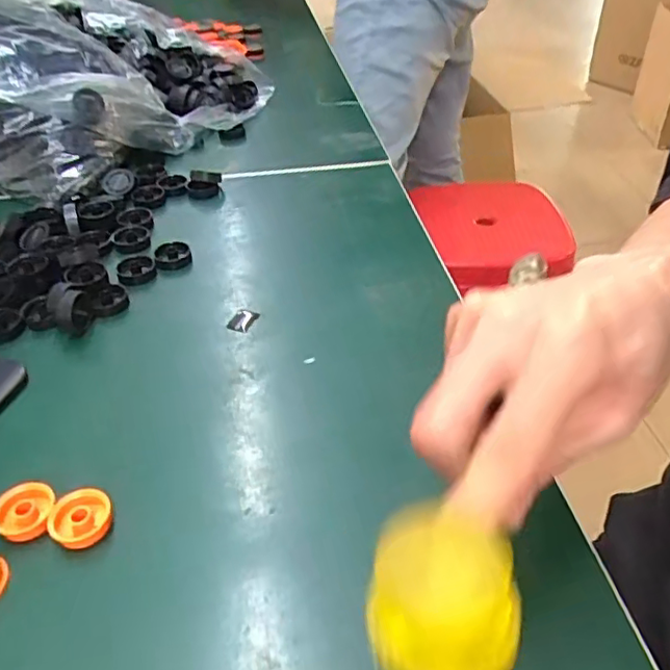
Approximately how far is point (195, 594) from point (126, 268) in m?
0.241

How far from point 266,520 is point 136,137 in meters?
0.390

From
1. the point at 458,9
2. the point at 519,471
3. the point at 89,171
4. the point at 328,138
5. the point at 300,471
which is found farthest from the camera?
the point at 458,9

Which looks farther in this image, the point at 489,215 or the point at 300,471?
the point at 489,215

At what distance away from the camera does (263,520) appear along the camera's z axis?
0.918ft

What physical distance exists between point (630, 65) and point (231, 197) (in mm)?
2253

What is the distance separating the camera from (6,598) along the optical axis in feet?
0.839

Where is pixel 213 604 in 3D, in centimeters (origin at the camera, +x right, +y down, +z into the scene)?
(-4.9, 10.9, 25.1)

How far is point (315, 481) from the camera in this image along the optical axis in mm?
298

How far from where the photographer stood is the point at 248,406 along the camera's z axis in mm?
335

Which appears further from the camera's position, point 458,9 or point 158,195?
point 458,9

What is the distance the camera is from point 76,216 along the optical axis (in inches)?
17.76

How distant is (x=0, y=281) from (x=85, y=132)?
0.544 ft

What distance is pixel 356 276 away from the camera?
0.414m

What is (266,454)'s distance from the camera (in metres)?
0.310

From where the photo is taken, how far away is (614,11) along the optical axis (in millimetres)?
2284

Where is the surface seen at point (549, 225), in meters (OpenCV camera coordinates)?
(0.370, -0.189, 1.052)

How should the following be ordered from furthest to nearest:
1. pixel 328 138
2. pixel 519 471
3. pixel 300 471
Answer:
pixel 328 138 > pixel 300 471 > pixel 519 471

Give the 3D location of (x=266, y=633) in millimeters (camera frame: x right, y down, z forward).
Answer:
(-27, 116, 242)

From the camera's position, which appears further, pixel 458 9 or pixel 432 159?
pixel 432 159

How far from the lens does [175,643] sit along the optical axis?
24.1 centimetres

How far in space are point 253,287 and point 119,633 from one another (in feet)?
0.742

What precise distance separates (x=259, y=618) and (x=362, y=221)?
1.018 feet
